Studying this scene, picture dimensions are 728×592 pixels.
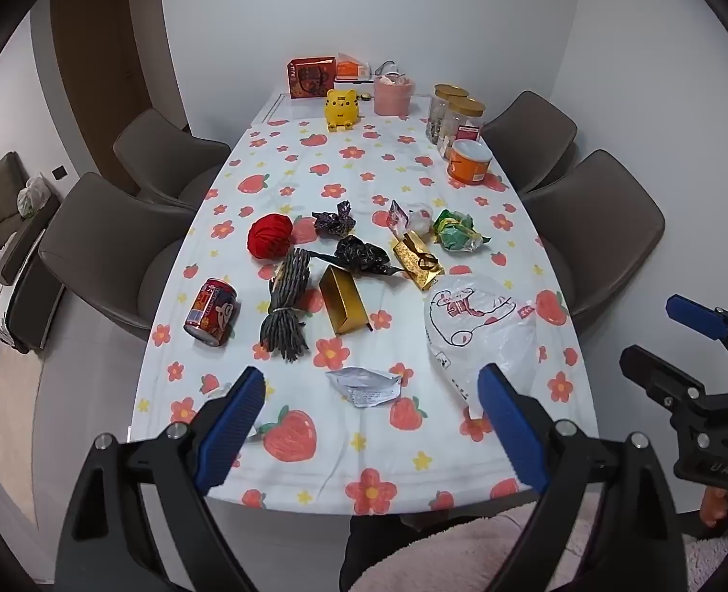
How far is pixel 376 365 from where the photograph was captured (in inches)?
16.13

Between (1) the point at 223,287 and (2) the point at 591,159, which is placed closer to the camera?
(1) the point at 223,287

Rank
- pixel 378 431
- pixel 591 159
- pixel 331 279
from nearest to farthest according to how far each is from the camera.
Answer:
pixel 378 431, pixel 331 279, pixel 591 159

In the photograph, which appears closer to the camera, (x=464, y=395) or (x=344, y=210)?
(x=464, y=395)

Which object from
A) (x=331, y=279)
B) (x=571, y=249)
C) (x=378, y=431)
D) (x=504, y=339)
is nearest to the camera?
(x=504, y=339)

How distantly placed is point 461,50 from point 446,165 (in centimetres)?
68.5

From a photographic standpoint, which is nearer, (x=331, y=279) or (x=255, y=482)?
(x=255, y=482)

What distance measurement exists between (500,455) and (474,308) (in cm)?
21.7

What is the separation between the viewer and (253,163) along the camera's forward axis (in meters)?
0.68

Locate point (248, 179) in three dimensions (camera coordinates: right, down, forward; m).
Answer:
(-0.284, -0.284, 0.639)

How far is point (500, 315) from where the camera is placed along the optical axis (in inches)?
12.32

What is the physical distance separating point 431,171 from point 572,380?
1.835 feet

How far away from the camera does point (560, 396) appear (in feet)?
1.23

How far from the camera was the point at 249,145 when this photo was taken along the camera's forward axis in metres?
0.73

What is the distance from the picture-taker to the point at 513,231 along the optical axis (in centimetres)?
56.2

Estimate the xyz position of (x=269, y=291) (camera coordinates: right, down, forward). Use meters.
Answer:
(-0.156, -0.007, 0.467)

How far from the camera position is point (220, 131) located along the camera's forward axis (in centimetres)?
111.2

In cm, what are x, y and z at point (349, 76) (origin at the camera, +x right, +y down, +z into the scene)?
(-5.9, -83.1, 88.4)

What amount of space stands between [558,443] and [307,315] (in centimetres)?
41.5

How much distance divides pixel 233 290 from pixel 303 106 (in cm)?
83.1

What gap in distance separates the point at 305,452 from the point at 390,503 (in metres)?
0.13

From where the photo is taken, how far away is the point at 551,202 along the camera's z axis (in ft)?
2.83

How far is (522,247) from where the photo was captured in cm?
53.9
